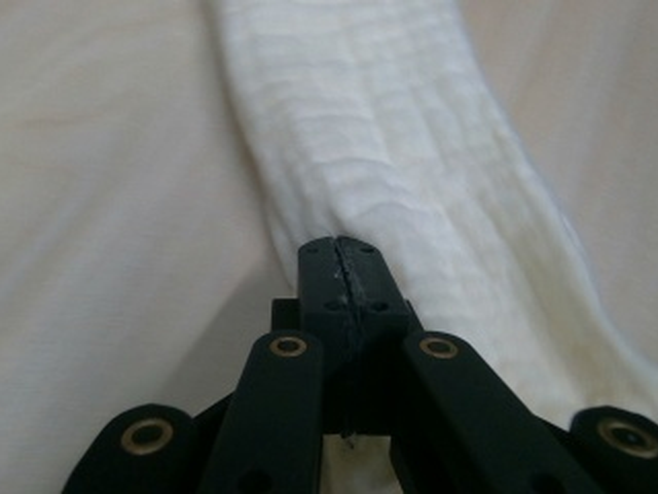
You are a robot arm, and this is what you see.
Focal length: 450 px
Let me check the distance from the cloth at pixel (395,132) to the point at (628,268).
roughly 81 mm
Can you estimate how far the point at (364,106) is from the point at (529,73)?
Close to 69 mm.
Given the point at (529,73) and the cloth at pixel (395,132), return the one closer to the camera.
The cloth at pixel (395,132) is closest.
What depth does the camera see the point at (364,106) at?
About 123 mm from the camera.
